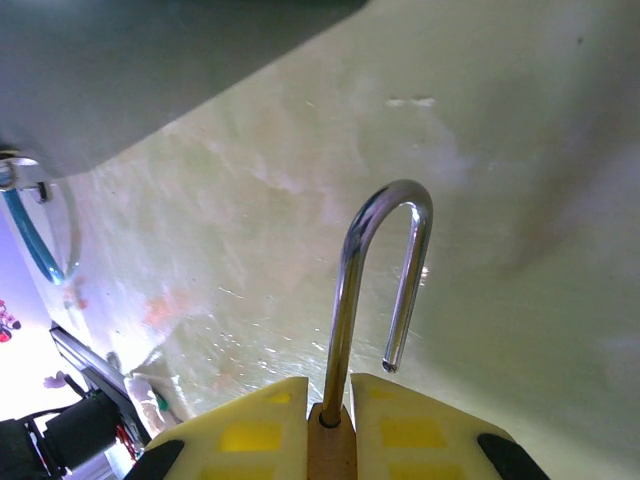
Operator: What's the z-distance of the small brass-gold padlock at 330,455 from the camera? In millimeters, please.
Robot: 80 millimetres from the camera.
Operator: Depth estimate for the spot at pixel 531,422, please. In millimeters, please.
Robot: Roughly 88 millimetres.
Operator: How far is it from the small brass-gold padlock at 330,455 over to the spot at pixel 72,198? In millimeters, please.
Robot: 288 millimetres
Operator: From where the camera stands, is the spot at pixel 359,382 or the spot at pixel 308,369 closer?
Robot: The spot at pixel 359,382 sits closer.
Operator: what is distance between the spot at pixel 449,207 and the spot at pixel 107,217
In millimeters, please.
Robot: About 229 millimetres, straight-line.
